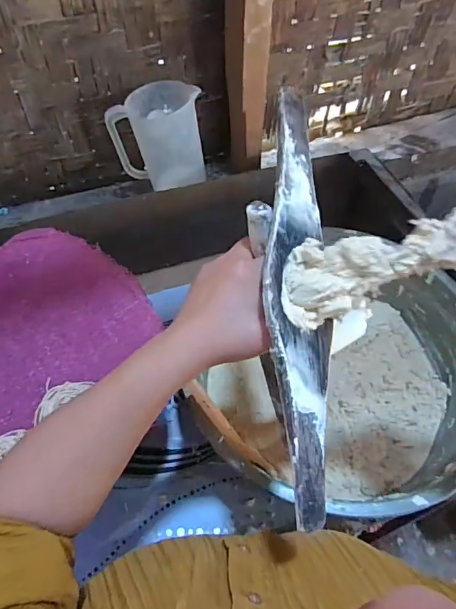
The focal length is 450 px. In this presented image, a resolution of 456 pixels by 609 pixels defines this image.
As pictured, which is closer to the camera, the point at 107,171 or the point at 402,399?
the point at 402,399

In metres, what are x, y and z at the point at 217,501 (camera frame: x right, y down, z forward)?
(-0.015, 0.284, 0.640)

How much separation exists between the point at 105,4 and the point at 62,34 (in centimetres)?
7.4

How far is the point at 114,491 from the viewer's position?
641 mm

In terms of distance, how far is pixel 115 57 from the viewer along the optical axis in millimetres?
699

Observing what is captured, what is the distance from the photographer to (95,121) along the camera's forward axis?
2.551ft

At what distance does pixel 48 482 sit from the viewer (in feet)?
0.982

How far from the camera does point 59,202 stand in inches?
34.49

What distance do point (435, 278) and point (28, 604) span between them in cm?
62.8

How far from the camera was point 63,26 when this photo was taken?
0.642 m

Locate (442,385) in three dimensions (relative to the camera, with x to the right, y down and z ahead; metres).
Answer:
(0.313, 0.119, 0.659)

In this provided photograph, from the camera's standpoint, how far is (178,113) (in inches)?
28.75

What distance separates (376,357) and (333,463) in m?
0.185

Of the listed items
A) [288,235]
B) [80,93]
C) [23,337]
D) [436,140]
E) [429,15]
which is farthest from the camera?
[436,140]

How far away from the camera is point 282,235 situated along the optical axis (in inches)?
12.13

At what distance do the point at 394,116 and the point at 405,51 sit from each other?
5.89 inches

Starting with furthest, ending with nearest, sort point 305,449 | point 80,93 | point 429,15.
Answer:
point 429,15 > point 80,93 > point 305,449

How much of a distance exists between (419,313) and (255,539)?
1.538 ft

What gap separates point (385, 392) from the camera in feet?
2.217

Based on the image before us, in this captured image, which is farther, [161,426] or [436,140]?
[436,140]

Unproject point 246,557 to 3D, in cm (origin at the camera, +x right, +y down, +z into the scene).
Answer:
(1.4, 19.3, 33.8)

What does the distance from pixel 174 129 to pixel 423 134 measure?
56.3 centimetres

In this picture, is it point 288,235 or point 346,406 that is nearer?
point 288,235
